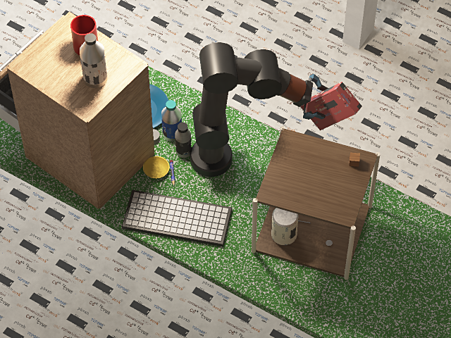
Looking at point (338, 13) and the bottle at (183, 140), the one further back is point (338, 13).
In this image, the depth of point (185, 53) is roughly 18.0 ft.
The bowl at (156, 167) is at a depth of 14.4 ft.
